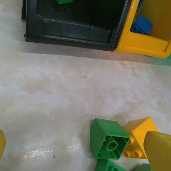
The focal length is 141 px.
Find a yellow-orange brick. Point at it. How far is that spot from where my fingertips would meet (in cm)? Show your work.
Where the fingertips would meet: pixel (74, 137), depth ~ 9.4 cm
Yellow-orange brick: pixel (139, 136), depth ~ 15.1 cm
Forward = object depth - fingertip depth = 15.1 - 9.4 = 5.7 cm
Right of the fingertips ~ 7.1 cm
Down from the fingertips ~ 2.0 cm
Distance = sqrt(forward**2 + right**2 + down**2) = sqrt(5.7**2 + 7.1**2 + 2.0**2) = 9.3 cm
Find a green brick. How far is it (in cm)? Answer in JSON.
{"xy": [108, 139], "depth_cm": 14.7}
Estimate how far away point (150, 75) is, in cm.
25.5
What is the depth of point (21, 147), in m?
0.131
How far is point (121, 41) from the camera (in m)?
0.189
